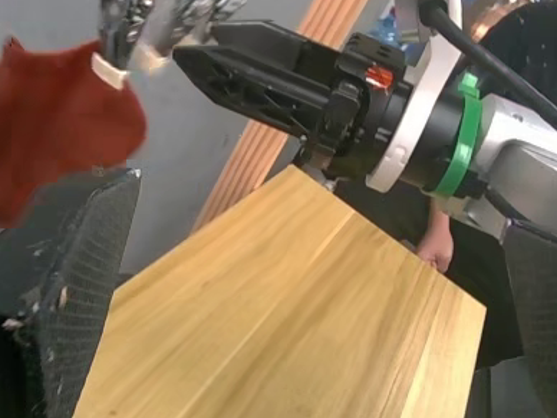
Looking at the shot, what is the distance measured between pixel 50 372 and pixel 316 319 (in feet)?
1.722

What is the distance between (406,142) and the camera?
239 mm

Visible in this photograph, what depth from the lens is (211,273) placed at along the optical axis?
566 mm

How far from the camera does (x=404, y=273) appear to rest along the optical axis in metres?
0.707

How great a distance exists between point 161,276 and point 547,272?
47.0 centimetres

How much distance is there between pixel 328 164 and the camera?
9.79 inches

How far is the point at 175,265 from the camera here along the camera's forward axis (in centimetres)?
55.4

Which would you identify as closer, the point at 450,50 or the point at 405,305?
the point at 450,50

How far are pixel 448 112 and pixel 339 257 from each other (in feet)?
1.444

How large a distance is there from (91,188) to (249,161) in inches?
24.92

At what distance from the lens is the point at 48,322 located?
64 millimetres

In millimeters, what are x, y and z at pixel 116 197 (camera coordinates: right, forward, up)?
(-25, 90, 2)

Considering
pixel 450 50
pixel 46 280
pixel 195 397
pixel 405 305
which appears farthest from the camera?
pixel 405 305

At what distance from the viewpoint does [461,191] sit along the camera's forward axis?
260 mm

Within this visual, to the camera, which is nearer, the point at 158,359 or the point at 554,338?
the point at 554,338

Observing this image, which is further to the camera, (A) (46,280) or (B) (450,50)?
(B) (450,50)

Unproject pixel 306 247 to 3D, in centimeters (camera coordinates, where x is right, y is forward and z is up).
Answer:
(3.3, 66.5, -4.5)

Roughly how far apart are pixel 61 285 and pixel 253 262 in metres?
0.541

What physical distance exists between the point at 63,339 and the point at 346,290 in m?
0.578

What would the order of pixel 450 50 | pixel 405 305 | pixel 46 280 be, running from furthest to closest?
pixel 405 305 → pixel 450 50 → pixel 46 280

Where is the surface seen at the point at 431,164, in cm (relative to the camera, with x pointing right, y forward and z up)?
(6.8, 25.2, 2.0)

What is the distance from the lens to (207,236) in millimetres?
606

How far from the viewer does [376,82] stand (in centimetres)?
24.0
